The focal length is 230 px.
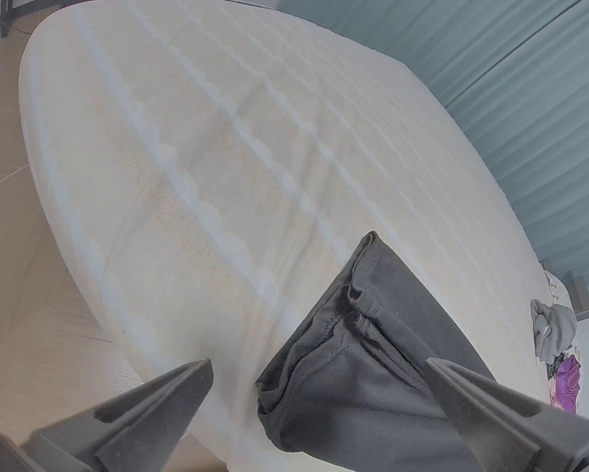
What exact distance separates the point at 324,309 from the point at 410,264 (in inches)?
5.16

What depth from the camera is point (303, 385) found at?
0.416 feet

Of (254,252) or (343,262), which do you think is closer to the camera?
(254,252)

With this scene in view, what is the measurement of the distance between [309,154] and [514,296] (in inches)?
22.65

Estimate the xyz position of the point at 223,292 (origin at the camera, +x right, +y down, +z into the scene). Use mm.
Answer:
(-43, 34, 135)

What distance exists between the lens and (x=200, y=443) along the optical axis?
0.301ft

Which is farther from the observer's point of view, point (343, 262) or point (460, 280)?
point (460, 280)

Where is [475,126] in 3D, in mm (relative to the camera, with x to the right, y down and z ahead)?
(1111, -717, 1121)

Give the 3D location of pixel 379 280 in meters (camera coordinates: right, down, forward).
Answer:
(0.075, 0.039, 0.193)

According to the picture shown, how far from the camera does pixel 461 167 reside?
0.545 metres

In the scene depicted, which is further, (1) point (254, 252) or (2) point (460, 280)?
(2) point (460, 280)

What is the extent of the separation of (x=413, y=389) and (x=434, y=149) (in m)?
0.515

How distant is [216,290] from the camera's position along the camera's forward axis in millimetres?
133

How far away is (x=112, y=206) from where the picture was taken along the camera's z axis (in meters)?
0.124

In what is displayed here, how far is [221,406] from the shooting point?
108mm

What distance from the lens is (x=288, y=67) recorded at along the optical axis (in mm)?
302

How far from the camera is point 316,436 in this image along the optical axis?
4.47 inches

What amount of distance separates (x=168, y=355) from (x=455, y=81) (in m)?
1.757

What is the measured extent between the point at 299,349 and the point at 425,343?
129 millimetres

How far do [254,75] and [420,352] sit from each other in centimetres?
34.5

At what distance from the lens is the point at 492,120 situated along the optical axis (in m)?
1.031

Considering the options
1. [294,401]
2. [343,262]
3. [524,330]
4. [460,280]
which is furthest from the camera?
[524,330]

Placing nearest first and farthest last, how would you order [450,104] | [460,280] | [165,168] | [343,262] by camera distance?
[165,168]
[343,262]
[460,280]
[450,104]
